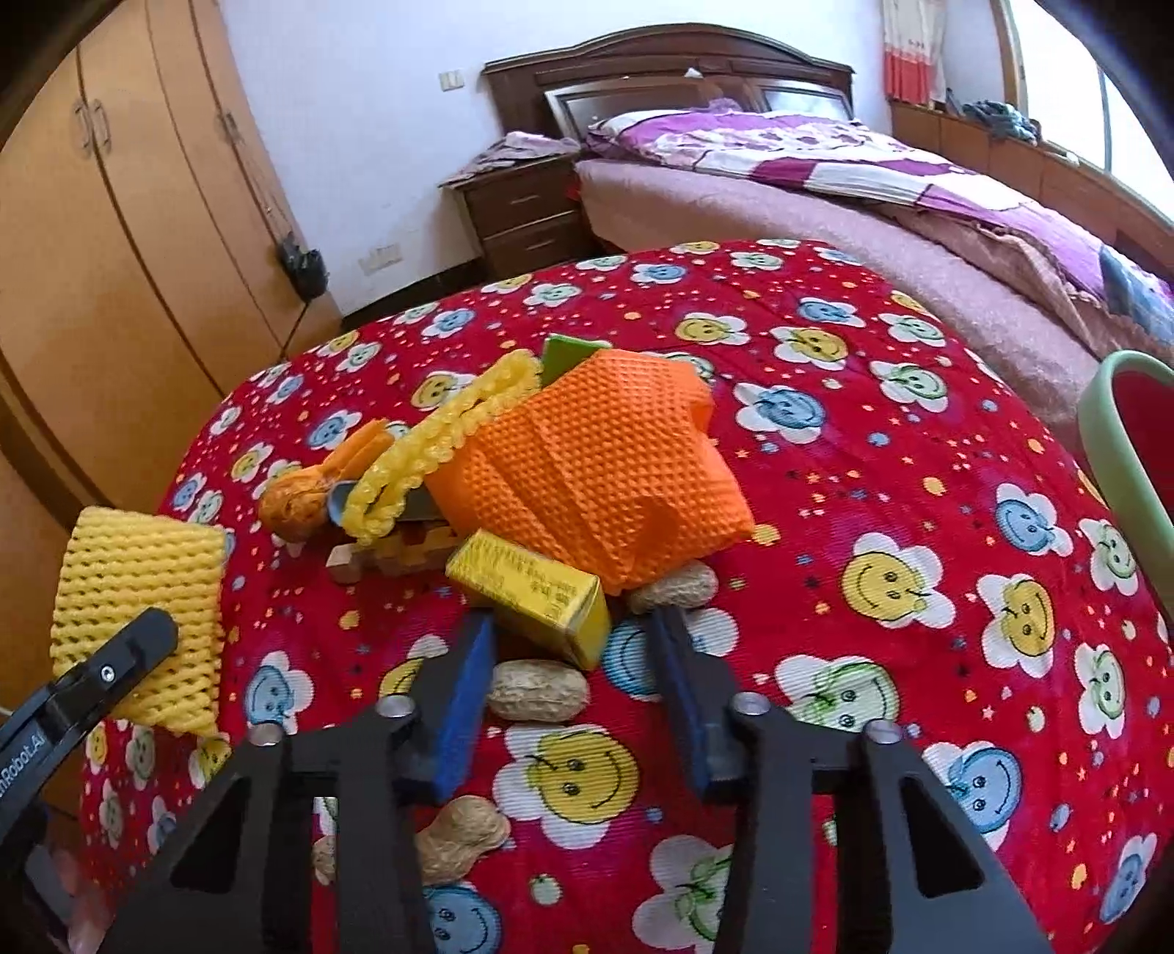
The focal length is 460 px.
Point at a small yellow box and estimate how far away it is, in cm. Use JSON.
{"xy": [533, 595], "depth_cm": 10.7}
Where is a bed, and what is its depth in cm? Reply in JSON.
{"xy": [844, 206], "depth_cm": 64.4}
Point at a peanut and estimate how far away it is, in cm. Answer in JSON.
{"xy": [540, 690], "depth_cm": 10.7}
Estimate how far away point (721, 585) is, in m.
0.125
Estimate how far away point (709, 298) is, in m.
0.236
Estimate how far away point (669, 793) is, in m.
0.091
